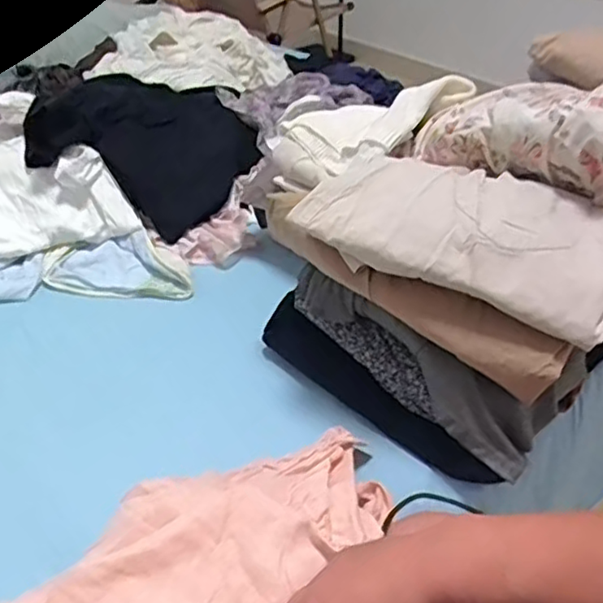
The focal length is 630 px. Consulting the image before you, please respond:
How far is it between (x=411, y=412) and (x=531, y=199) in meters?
0.24

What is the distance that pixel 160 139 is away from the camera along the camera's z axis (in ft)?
3.50

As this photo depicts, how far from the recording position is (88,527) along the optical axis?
0.68 metres

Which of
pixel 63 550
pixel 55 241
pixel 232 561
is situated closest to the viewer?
pixel 232 561

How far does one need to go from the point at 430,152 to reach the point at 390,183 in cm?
14.4

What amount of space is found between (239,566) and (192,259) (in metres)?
0.53

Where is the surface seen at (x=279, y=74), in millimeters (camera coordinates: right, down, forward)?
(-50, -506, 1404)

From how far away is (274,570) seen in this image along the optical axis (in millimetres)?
497

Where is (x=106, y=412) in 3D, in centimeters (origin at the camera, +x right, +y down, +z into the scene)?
(-23.9, 13.6, 77.1)

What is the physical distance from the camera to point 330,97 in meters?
1.15

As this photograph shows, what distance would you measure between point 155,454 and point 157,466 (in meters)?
0.01

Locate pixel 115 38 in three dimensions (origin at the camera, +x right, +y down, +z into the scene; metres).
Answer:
(-0.434, -0.615, 1.475)

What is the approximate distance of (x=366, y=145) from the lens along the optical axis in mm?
740

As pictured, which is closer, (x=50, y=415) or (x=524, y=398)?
(x=524, y=398)

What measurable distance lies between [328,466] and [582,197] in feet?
1.24

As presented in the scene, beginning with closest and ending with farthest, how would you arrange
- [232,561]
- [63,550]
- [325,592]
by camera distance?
[325,592]
[232,561]
[63,550]

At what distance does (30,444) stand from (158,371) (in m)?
0.17

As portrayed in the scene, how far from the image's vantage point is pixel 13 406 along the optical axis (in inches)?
30.32

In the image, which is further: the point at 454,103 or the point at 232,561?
the point at 454,103

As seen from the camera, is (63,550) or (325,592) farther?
(63,550)

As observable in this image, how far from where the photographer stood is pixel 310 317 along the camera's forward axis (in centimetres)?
71.8

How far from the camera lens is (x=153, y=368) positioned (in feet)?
2.65

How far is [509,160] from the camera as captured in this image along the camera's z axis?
2.253 feet
